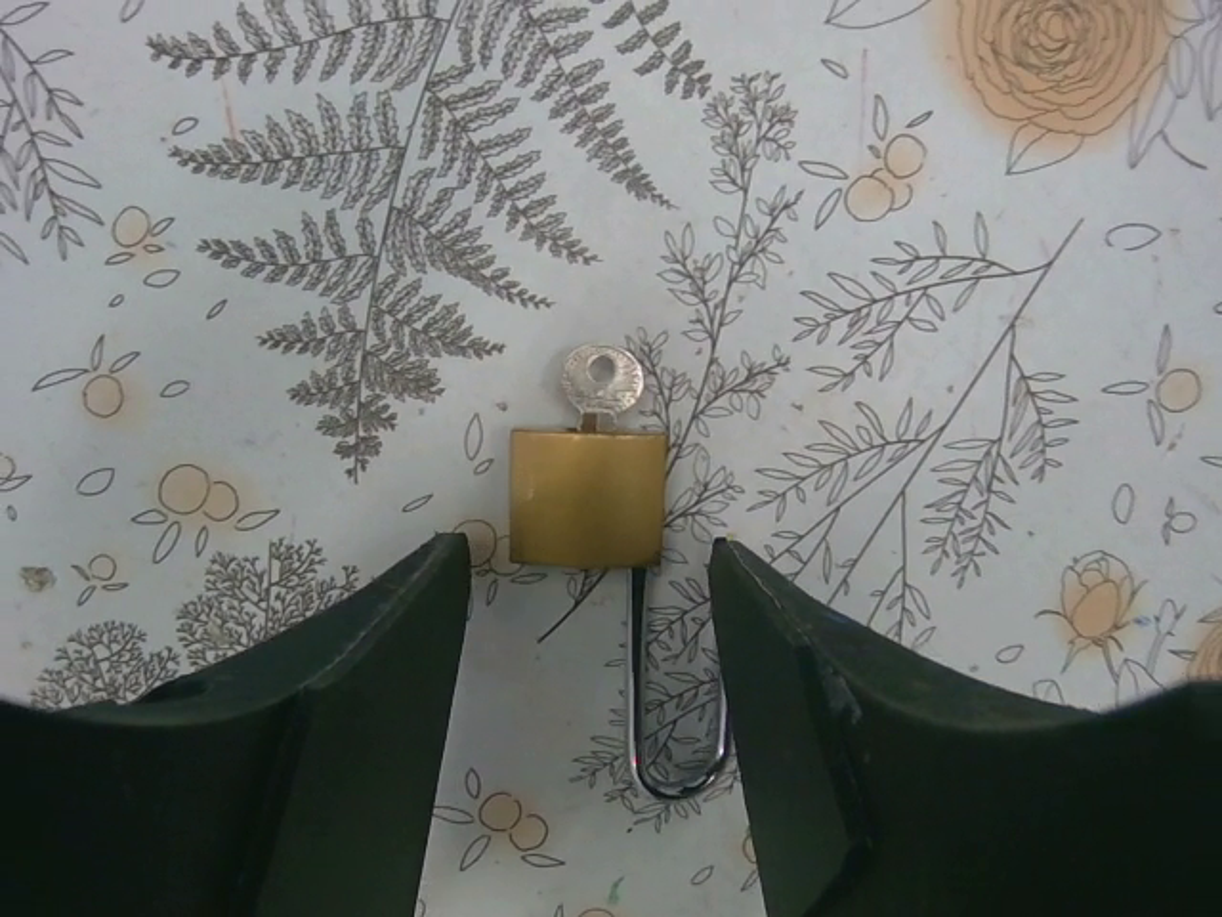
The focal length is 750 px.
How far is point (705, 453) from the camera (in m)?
0.153
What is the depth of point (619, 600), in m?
0.157
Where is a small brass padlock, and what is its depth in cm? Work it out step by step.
Position in the image: (587, 486)
Edge pixels: (589, 346), (589, 568)
Size in pixels = 568 - 346 = 222 px
Real size ≈ 4.4 cm
Distance from the camera = focal length · real size / size in pixels = 750 · 4.4 / 222 = 14.9 cm
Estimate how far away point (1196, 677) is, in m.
0.163
